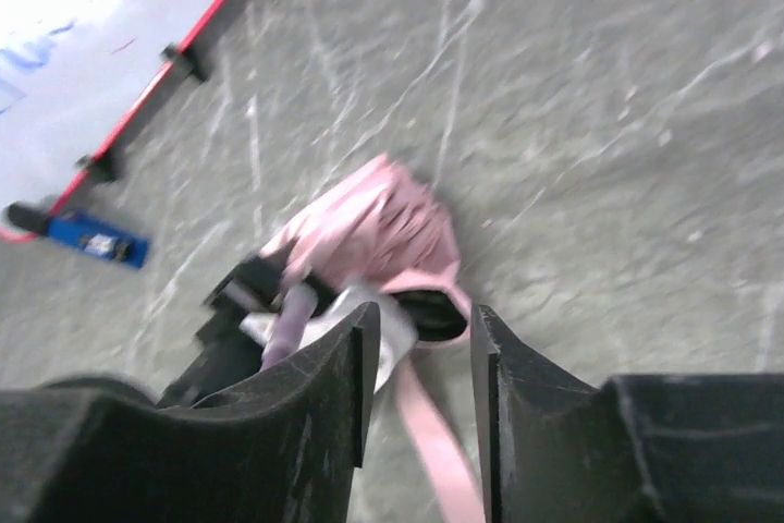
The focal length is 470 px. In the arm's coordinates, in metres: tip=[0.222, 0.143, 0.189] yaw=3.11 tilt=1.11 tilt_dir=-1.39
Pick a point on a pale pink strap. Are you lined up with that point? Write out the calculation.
Pale pink strap: pixel (442, 457)
Going straight down, the gripper lands at: (546, 337)
Error right in the image ≈ -0.074 m
Error up in the image ≈ -0.081 m
Image right, in the arm's axes = (cos(yaw), sin(yaw)) = (cos(3.11), sin(3.11)) = (-1.000, 0.032)
Image up, in the arm's axes = (-sin(yaw), cos(yaw)) = (-0.032, -1.000)
Move = error right * image right + error up * image up = -0.074 * (-1.000, 0.032) + (-0.081) * (-0.032, -1.000) = (0.077, 0.079) m
New position = tip + move = (0.222, 0.143) + (0.077, 0.079) = (0.299, 0.222) m
Length of the move = sqrt(0.077^2 + 0.079^2) = 0.110 m
Lined up (within 0.02 m)? 0.110 >= 0.02, so no
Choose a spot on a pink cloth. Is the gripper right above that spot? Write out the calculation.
Pink cloth: pixel (371, 231)
Going straight down, the gripper lands at: (546, 337)
Error right in the image ≈ -0.087 m
Error up in the image ≈ 0.062 m
Image right, in the arm's axes = (cos(yaw), sin(yaw)) = (cos(3.11), sin(3.11)) = (-1.000, 0.032)
Image up, in the arm's axes = (-sin(yaw), cos(yaw)) = (-0.032, -1.000)
Move = error right * image right + error up * image up = -0.087 * (-1.000, 0.032) + 0.062 * (-0.032, -1.000) = (0.085, -0.065) m
New position = tip + move = (0.222, 0.143) + (0.085, -0.065) = (0.307, 0.078) m
Length of the move = sqrt(0.085^2 + (-0.065)^2) = 0.107 m
Lined up (within 0.02 m)? 0.107 >= 0.02, so no
